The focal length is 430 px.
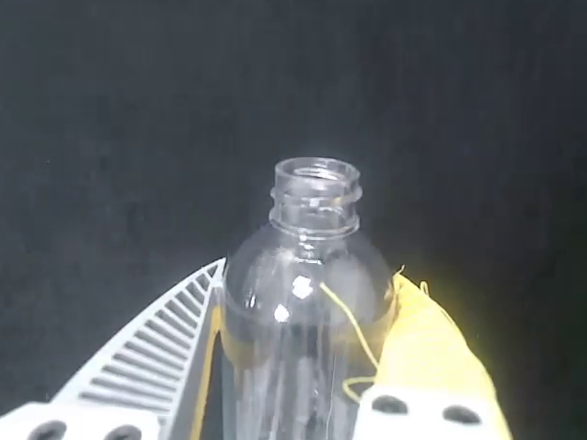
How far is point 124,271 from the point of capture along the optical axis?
18.1 centimetres

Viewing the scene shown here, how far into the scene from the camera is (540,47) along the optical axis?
164 mm

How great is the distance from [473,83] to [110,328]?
17.5 cm

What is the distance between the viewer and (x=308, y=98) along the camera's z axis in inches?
6.79

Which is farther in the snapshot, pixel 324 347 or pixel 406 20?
pixel 406 20

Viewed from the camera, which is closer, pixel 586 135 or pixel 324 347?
pixel 324 347

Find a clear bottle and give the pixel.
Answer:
[310, 302]

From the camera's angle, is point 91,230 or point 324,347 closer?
point 324,347

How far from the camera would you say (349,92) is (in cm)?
17.1

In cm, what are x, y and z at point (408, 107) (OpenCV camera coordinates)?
(4.4, -4.3, 16.9)

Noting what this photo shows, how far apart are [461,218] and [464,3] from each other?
82 mm

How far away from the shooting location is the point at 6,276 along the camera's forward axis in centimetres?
18.6

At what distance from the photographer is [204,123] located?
0.177 metres

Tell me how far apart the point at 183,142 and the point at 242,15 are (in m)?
0.057

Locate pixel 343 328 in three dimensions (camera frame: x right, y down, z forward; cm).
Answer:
(1.2, 2.5, 10.2)

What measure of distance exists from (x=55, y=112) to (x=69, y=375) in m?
0.112

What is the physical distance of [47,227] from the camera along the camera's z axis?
0.184 meters

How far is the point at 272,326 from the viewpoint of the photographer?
0.104 metres
